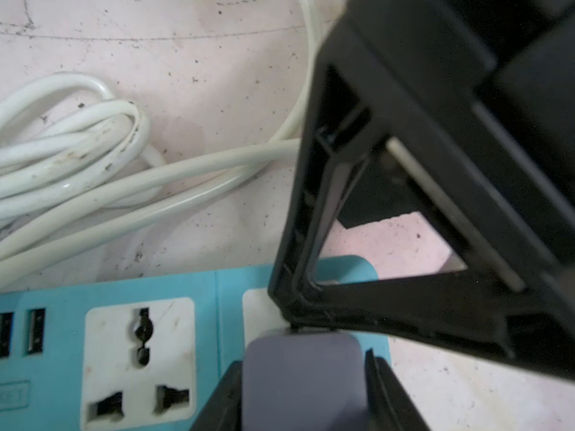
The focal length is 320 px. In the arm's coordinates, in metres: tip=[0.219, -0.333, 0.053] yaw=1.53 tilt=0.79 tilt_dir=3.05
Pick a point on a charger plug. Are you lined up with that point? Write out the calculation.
Charger plug: pixel (306, 408)
Spot straight below the gripper: (309, 378)
Offset right in the picture ≈ -0.002 m
Offset up in the picture ≈ -0.001 m
Picture right, in the arm's axes = (cos(yaw), sin(yaw)) = (cos(1.53), sin(1.53)) = (0.041, 0.999)
Picture up, in the arm's axes = (-sin(yaw), cos(yaw)) = (-0.999, 0.041)
Move = offset right × picture right + offset up × picture up = -0.002 × (0.041, 0.999) + (-0.001) × (-0.999, 0.041) = (0.001, -0.002) m
Goal = tip + move = (0.219, -0.333) + (0.001, -0.002) = (0.220, -0.335) m
Length of the move = √(0.001² + (-0.002)²) = 0.002 m
Lined up (within 0.02 m)? 0.002 < 0.02, so yes
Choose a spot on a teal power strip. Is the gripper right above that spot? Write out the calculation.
Teal power strip: pixel (53, 424)
Spot straight below the gripper: (309, 378)
Offset right in the picture ≈ -0.076 m
Offset up in the picture ≈ -0.012 m
Picture right, in the arm's axes = (cos(yaw), sin(yaw)) = (cos(1.53), sin(1.53)) = (0.041, 0.999)
Picture up, in the arm's axes = (-sin(yaw), cos(yaw)) = (-0.999, 0.041)
Move = offset right × picture right + offset up × picture up = -0.076 × (0.041, 0.999) + (-0.012) × (-0.999, 0.041) = (0.009, -0.076) m
Goal = tip + move = (0.219, -0.333) + (0.009, -0.076) = (0.228, -0.409) m
Length of the move = √(0.009² + (-0.076)²) = 0.077 m
Lined up (within 0.02 m)? 0.077 ≥ 0.02, so no
